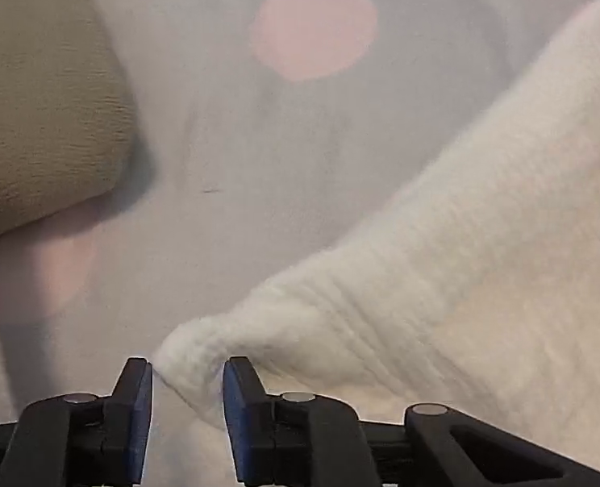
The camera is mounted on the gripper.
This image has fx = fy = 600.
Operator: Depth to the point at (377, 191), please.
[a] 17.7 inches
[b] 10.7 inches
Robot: b
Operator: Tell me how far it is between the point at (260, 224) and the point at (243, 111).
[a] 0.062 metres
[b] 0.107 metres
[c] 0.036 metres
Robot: a
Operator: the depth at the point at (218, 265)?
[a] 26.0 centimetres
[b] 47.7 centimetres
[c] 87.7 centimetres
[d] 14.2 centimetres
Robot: a
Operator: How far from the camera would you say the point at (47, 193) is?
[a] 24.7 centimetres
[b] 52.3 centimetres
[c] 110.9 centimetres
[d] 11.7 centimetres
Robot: a
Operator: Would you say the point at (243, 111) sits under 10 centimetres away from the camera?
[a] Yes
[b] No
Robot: b
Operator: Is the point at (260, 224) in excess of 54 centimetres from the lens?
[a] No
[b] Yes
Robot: a
